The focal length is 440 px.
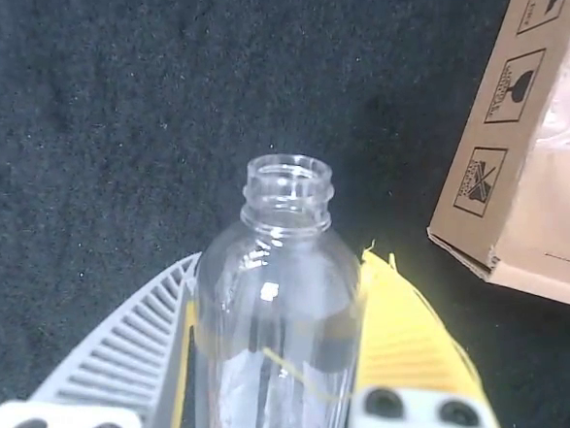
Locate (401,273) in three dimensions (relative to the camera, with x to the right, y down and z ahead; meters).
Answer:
(0.048, 0.024, 0.184)

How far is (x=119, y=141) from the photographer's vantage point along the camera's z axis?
0.167 meters

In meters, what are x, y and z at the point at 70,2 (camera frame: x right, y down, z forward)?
(-0.079, -0.078, 0.159)

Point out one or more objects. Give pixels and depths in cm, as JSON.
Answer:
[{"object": "box", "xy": [512, 174], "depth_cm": 13.3}]

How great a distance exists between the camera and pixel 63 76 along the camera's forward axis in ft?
0.535

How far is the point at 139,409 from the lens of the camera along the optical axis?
0.079 meters

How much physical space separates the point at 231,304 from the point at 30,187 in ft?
0.361

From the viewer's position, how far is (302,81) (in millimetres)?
168

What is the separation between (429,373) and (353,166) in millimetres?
99

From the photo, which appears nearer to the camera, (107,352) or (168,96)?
(107,352)

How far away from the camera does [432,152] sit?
0.175m

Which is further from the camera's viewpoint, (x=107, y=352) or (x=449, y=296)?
(x=449, y=296)

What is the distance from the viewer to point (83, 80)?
0.537 feet

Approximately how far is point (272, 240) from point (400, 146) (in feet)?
0.280

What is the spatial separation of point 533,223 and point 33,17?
0.207m

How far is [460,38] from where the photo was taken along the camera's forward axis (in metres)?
0.168

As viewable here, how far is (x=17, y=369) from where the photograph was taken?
18.3cm

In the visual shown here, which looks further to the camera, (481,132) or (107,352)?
(481,132)
